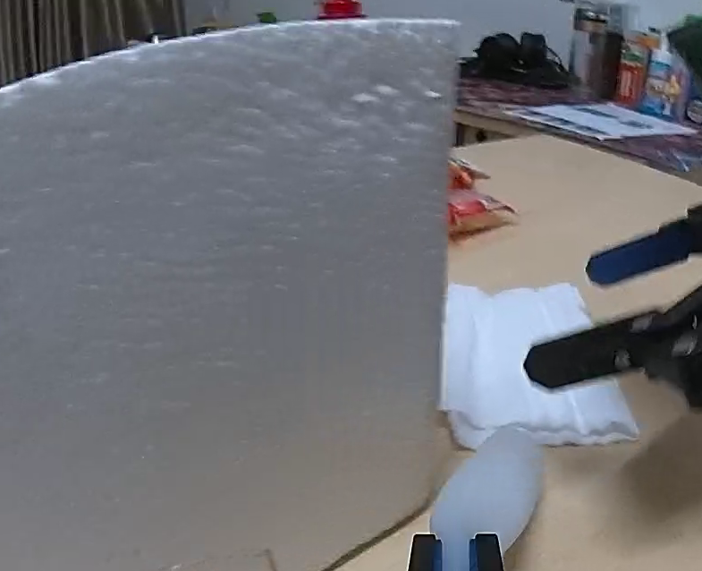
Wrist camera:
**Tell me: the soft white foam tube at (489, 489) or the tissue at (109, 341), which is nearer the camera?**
the tissue

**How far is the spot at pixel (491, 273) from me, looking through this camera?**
354 mm

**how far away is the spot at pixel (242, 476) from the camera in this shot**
131 mm

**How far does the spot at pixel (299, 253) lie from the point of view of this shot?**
118 mm

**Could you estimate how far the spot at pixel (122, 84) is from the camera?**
85 mm

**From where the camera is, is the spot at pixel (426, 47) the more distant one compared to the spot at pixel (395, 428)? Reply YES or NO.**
NO

